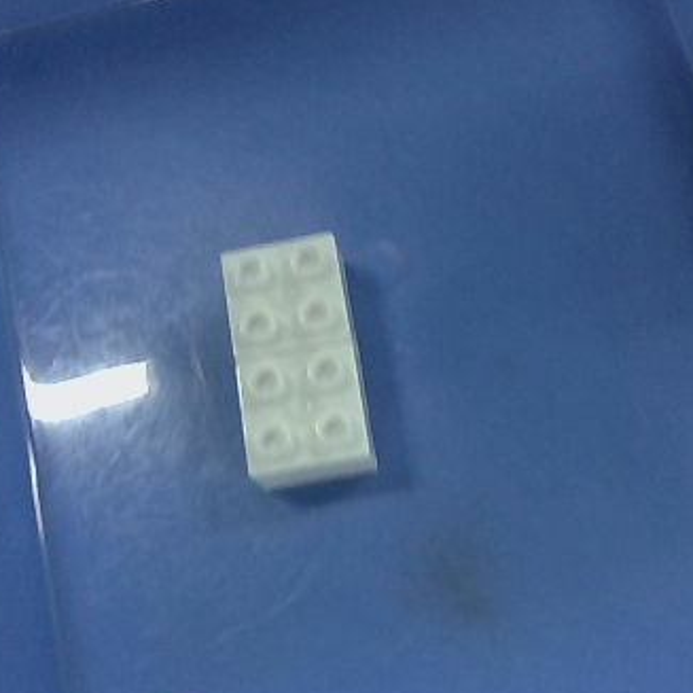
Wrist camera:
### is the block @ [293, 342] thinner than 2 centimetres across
No.

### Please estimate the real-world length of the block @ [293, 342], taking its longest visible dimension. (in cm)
~6.7 centimetres.

